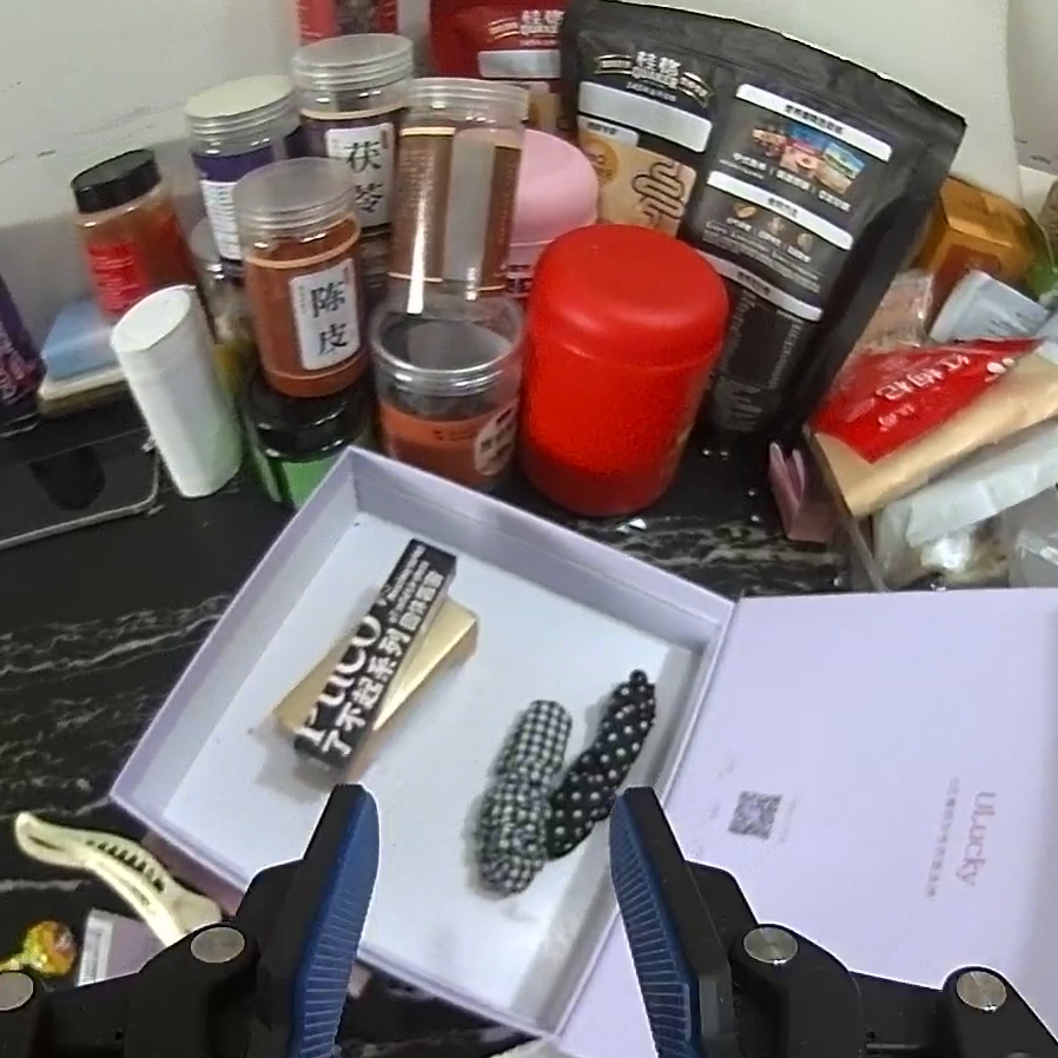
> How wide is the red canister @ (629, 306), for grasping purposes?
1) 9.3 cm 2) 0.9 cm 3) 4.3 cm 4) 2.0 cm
1
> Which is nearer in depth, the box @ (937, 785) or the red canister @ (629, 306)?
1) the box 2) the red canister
1
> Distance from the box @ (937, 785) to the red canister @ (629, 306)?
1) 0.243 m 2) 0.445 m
1
